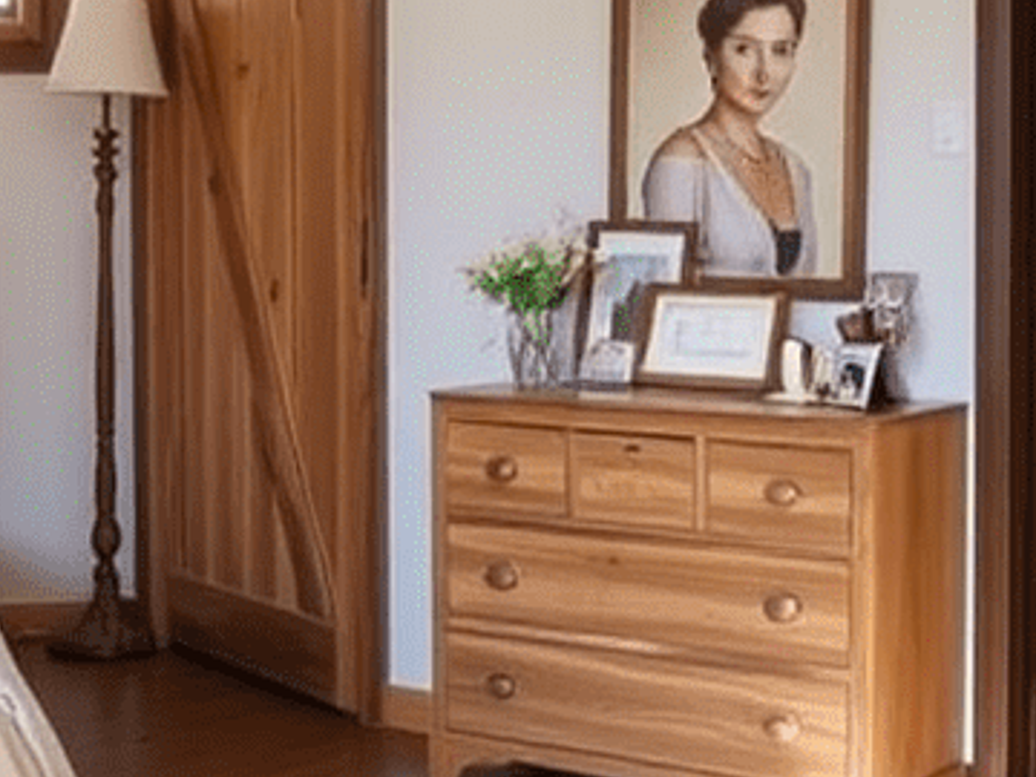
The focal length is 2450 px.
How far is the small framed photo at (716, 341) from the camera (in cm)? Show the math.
Endpoints: (642, 345), (776, 345)
Physical size ≈ 26.7 cm
Size in the image = 776 - 642 = 134 px
Distance from the camera = focal length × physical size / size in the image = 2450 × 26.7 / 134 = 488.2 cm
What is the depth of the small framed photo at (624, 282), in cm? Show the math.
Endpoints: (635, 221), (623, 384)
Physical size ≈ 34.1 cm
Size in the image = √((635 - 623)² + (384 - 221)²) = 163 px
Distance from the camera = focal length × physical size / size in the image = 2450 × 34.1 / 163 = 512.5 cm
